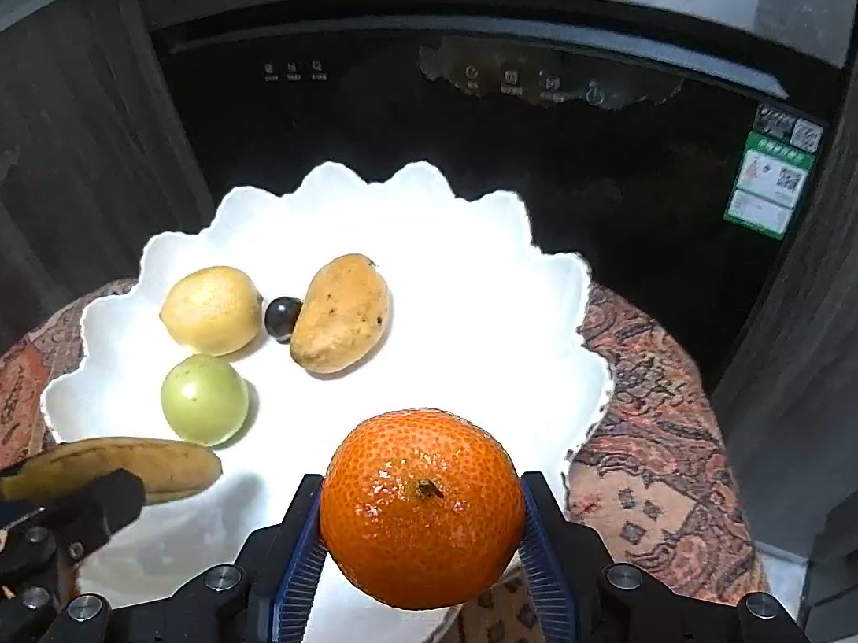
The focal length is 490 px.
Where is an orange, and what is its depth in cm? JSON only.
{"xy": [420, 508], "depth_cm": 9.0}
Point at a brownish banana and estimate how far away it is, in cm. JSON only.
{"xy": [115, 463], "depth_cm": 14.2}
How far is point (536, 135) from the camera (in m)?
0.298
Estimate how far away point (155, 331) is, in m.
0.273
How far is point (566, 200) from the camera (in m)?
0.327
